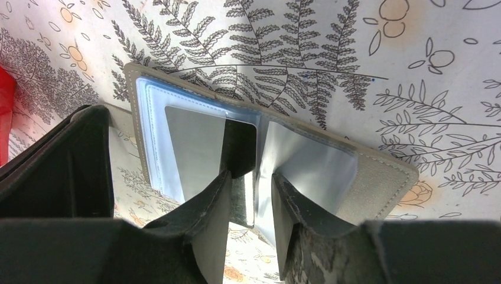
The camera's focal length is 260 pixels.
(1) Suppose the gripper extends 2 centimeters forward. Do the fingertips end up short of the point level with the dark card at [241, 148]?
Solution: No.
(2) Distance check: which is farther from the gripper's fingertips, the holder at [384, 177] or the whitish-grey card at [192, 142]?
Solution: The holder.
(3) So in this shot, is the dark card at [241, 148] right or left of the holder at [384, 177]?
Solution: Left.
